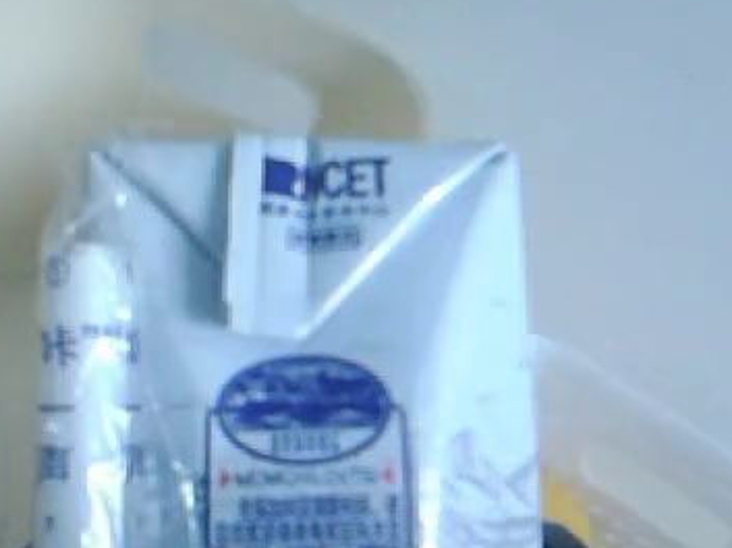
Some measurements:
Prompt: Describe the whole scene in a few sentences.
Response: A white carton with dark blue printing fills much of the view, with its folded end and a central flap showing. Clear, shiny plastic runs along its left side, and more translucent plastic lies to the right near a bit of yellow. The background is a plain pale surface with a blurry beige area at the upper left.

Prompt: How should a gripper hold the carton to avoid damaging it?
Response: Gently by its sides, without squeezing hard.

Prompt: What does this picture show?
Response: It shows a close-up of a white carton with blue printing, set against a pale background with some clear plastic around it.

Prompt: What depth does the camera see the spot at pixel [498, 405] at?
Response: 93 mm

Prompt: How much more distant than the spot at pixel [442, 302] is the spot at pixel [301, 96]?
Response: 302 mm

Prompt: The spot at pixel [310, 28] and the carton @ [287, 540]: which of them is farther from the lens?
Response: the spot at pixel [310, 28]

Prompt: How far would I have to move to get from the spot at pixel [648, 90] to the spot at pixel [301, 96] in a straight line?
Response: 126 mm

